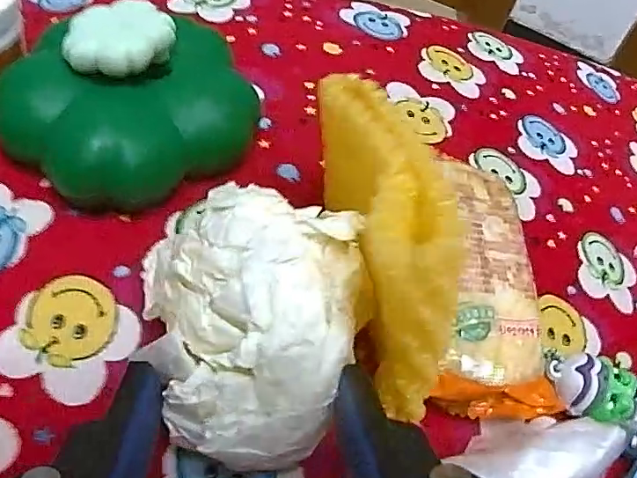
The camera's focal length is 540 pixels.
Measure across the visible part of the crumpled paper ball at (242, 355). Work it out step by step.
Real span ~ 6.3 cm
Edges: (228, 468), (263, 188)
Span in pixels = sqrt((263 - 228)**2 + (468 - 188)**2) = 282 px
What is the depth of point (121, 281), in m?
0.16
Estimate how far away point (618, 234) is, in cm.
20.5
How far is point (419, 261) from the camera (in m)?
0.10
